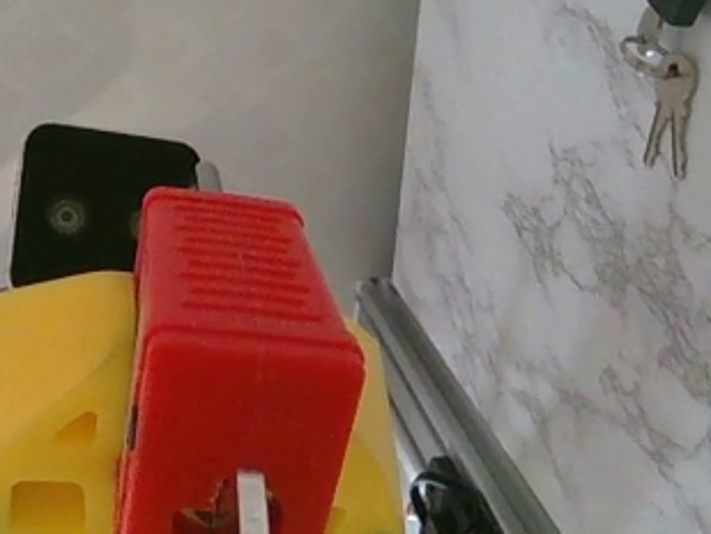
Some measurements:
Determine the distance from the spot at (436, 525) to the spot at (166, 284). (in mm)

447 mm

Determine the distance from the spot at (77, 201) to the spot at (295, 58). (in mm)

462 mm

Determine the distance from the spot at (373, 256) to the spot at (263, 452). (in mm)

636 mm

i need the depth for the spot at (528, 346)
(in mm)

431 mm

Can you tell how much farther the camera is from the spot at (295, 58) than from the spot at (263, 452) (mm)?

553 mm

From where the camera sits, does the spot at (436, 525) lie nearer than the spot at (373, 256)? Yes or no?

yes

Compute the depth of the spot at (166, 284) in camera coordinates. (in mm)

89 mm

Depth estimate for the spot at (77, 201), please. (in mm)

196 mm

